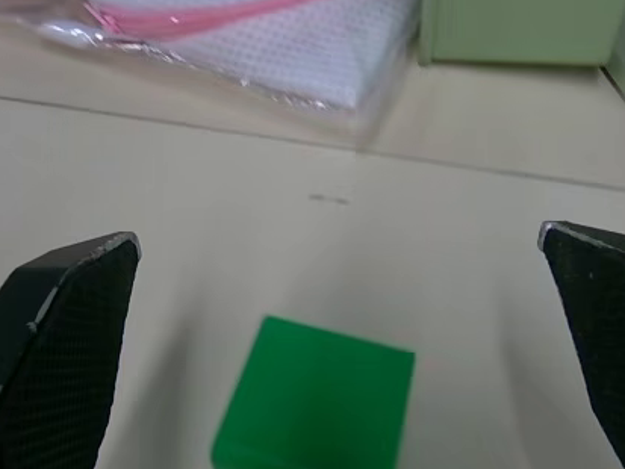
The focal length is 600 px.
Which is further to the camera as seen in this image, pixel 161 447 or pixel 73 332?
pixel 161 447

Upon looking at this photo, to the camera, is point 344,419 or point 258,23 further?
point 258,23

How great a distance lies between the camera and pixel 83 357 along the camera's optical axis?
7.6 cm

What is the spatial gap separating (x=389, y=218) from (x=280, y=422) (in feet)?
0.283

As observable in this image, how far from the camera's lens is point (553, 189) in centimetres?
18.3

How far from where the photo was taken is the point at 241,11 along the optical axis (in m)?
0.196

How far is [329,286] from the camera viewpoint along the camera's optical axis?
0.153m

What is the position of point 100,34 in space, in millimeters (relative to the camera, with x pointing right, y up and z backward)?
(-79, 75, -214)

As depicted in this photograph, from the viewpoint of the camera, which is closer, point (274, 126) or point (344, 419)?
point (344, 419)

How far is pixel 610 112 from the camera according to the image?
21.1 centimetres

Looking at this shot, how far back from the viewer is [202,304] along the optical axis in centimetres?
14.7

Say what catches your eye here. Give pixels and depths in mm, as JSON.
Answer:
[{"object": "dark green block", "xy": [314, 431], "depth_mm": 98}]

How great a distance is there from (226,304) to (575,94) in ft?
0.501

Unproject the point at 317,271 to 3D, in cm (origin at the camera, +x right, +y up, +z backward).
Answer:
(0.1, -1.0, -15.7)

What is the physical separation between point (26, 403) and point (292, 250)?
0.344ft

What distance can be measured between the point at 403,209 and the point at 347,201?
17 millimetres

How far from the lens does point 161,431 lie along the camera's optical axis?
0.123 meters

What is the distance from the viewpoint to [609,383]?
0.085m
